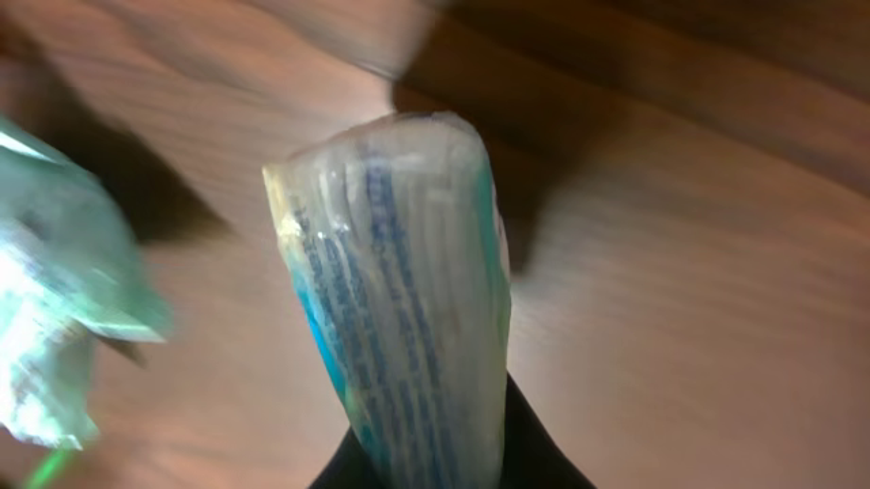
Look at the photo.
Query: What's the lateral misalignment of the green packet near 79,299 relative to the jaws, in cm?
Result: 8.9 cm left
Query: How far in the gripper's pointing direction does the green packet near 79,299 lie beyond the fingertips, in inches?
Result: 0.9 in
